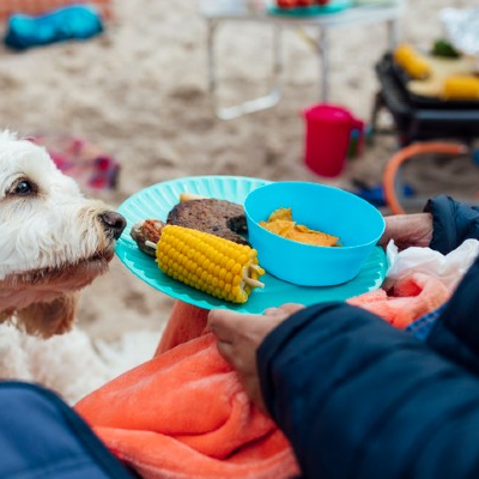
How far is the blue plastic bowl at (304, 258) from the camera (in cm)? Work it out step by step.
Endpoints: (247, 228), (385, 228)
Actual size ≈ 25.0 cm
Apparent size = 385 − 247 = 138 px
Focal length ≈ 650 px
Depth = focal length × actual size / apparent size = 650 × 25.0 / 138 = 117.8 cm
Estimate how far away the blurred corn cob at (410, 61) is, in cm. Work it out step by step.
Endpoints: (396, 47), (427, 77)
Actual size ≈ 19.3 cm
Apparent size = √((427 − 396)² + (77 − 47)²) = 43 px
Depth = focal length × actual size / apparent size = 650 × 19.3 / 43 = 291.7 cm
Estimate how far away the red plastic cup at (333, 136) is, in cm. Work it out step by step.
Endpoints: (330, 103), (330, 178)
Actual size ≈ 34.4 cm
Apparent size = 178 − 103 = 75 px
Depth = focal length × actual size / apparent size = 650 × 34.4 / 75 = 298.1 cm
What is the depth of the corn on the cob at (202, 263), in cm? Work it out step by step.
Endpoints: (154, 247), (263, 284)
Actual size ≈ 19.5 cm
Apparent size = √((263 − 154)² + (284 − 247)²) = 115 px
Depth = focal length × actual size / apparent size = 650 × 19.5 / 115 = 110.2 cm
